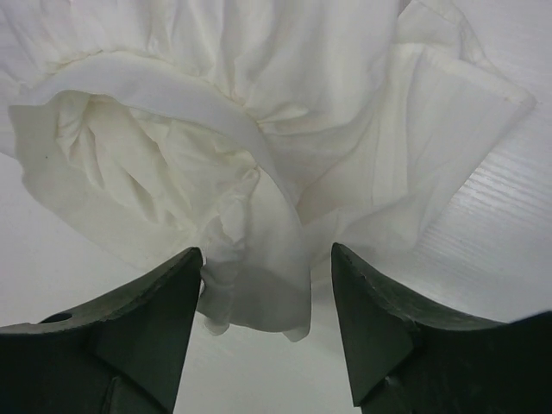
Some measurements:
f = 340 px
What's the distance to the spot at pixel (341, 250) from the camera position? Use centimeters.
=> Around 13.6 centimeters.
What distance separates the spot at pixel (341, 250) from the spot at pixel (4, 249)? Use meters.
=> It's about 0.316 meters.
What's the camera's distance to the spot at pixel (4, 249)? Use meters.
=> Somewhere near 0.301 meters.
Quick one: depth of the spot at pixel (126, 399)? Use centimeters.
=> Somewhere near 7.8 centimeters.
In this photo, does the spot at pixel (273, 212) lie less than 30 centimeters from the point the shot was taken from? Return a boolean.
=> True
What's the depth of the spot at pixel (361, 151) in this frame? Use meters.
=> About 0.182 meters.
